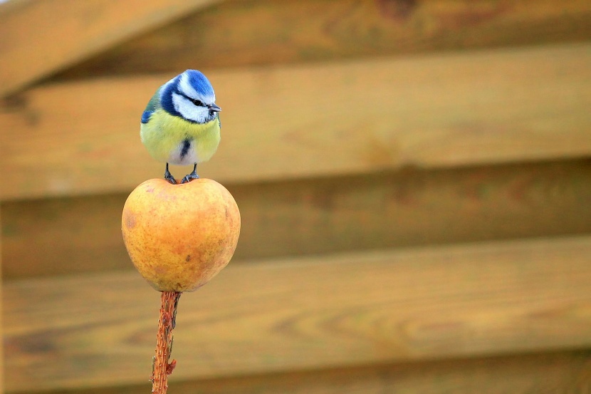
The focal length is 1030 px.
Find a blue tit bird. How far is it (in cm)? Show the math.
Position in the image: (182, 122)
Edge pixels: (172, 182), (191, 70)
Span in the image = sqrt((191 - 172)^2 + (182 - 70)^2) = 114 px
True span ≈ 8.2 cm
Depth = focal length * true span / span in the image = 1030 * 8.2 / 114 = 74.1 cm
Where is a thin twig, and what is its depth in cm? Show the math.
Position in the image: (164, 343)
Edge pixels: (158, 393), (171, 291)
Span in the image = sqrt((171 - 158)^2 + (393 - 291)^2) = 103 px
True span ≈ 5.6 cm
Depth = focal length * true span / span in the image = 1030 * 5.6 / 103 = 56.0 cm
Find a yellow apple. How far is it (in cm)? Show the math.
Position in the image: (180, 232)
Edge pixels: (126, 246), (238, 215)
Span in the image = sqrt((238 - 126)^2 + (246 - 215)^2) = 116 px
True span ≈ 6.8 cm
Depth = focal length * true span / span in the image = 1030 * 6.8 / 116 = 60.4 cm
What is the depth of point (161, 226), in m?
0.60
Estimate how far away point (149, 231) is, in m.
0.60
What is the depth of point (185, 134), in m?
0.74
